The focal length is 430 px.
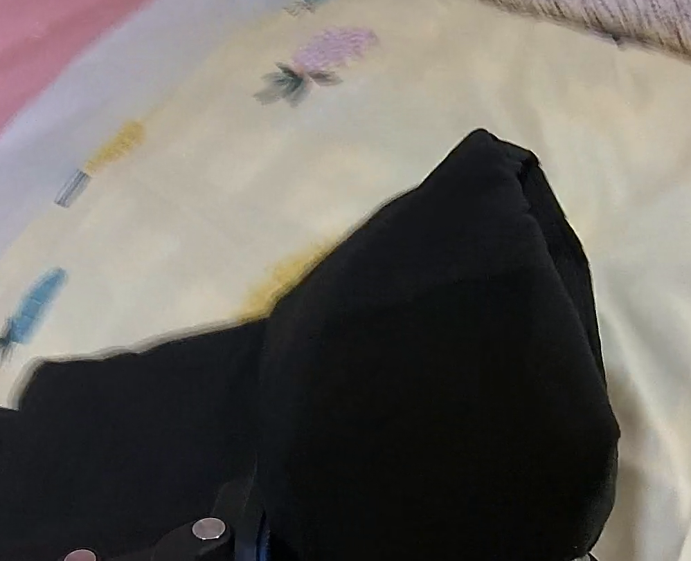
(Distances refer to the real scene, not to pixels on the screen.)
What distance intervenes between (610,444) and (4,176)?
2.696 feet

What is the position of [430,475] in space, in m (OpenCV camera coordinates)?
(0.014, 0.031, 0.063)

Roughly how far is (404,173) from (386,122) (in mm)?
89

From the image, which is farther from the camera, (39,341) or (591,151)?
(39,341)

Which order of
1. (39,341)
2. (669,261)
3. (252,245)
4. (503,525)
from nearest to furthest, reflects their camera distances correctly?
(503,525) < (669,261) < (252,245) < (39,341)

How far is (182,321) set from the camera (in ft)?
1.01

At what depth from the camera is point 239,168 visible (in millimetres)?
423

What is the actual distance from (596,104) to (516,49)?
0.505 ft

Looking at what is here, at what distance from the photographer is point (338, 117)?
0.42 meters

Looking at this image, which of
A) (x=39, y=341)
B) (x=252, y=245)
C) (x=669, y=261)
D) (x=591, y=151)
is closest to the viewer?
(x=669, y=261)

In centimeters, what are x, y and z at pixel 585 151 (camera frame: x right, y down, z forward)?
(17.0, -9.7, 26.0)

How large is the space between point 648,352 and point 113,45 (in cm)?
82.6

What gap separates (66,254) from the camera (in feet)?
1.59

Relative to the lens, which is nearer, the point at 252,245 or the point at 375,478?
the point at 375,478

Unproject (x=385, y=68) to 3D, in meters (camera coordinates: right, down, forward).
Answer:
(0.049, -0.254, 0.460)

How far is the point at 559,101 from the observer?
0.31 meters

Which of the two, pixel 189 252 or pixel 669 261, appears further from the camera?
pixel 189 252

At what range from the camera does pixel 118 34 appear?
584 millimetres

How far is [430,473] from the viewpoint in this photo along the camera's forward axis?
6.3 centimetres

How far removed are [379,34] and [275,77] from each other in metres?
0.16

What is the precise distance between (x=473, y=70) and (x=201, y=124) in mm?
361

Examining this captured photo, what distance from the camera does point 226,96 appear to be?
0.57 m

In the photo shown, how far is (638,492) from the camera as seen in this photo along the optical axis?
0.13m
